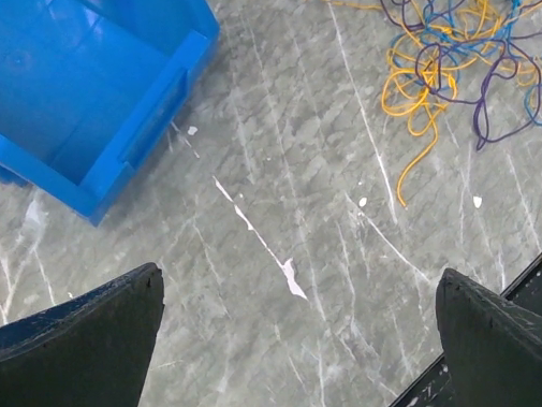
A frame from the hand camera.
Q1. Compare the depth of pixel [368, 252] and pixel [102, 179]; which is closer to the camera?
A1. Pixel [102, 179] is closer.

Q2. Range to pixel [104, 91] in meters?
A2. The camera is 0.351 metres from pixel [104, 91].

Q3. Say the depth of pixel [221, 104]. (Unit: meters)
A3. It's roughly 0.367 metres from the lens.

Q4. Quick one: depth of pixel [504, 281] in meters?
A4. It's roughly 0.374 metres from the lens.

